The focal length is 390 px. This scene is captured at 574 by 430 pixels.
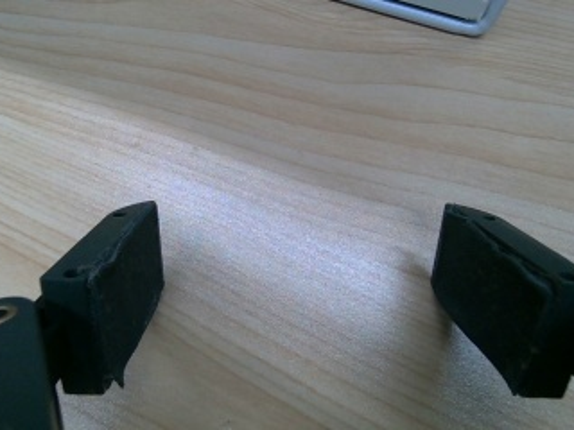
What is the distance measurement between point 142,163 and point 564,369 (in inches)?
4.46

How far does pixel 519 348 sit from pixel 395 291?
1.52 inches

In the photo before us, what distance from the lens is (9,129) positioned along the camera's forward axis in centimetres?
12.3

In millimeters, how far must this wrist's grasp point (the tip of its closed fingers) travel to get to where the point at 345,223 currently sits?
14

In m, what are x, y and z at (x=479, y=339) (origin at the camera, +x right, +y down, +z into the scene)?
(0.037, 0.024, 0.077)

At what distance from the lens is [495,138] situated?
0.13m

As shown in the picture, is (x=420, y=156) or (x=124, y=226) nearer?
(x=124, y=226)

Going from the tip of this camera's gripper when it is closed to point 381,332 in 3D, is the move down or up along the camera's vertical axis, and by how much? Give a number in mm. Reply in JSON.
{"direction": "down", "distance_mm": 23}

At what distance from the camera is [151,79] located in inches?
5.38

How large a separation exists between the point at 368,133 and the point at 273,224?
46 mm

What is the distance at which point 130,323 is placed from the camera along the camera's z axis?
0.239ft

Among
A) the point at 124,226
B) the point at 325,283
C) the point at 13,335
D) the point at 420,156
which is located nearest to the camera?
the point at 13,335

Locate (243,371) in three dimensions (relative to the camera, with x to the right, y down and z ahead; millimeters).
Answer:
(-11, 38, 93)

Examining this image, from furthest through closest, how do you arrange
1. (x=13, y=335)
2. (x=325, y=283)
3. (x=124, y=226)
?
(x=325, y=283) → (x=124, y=226) → (x=13, y=335)

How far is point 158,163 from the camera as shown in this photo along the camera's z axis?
0.394ft

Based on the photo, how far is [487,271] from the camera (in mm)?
75

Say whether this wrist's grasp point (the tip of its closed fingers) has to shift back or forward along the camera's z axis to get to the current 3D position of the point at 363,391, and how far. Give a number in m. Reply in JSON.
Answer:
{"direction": "back", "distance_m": 0.020}

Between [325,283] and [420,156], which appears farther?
[420,156]

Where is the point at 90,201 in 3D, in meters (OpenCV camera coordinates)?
(-0.058, -0.004, 0.112)

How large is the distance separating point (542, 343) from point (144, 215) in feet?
0.25

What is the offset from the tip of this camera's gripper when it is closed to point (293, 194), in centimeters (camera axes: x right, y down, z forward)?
(-0.1, -1.3, 0.4)

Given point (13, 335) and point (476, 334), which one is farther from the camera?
point (476, 334)

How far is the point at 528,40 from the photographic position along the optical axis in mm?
156

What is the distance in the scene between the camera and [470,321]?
0.08 meters

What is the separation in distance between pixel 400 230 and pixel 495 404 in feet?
0.16

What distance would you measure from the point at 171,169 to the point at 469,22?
0.408ft

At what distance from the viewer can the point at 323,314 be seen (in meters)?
0.10
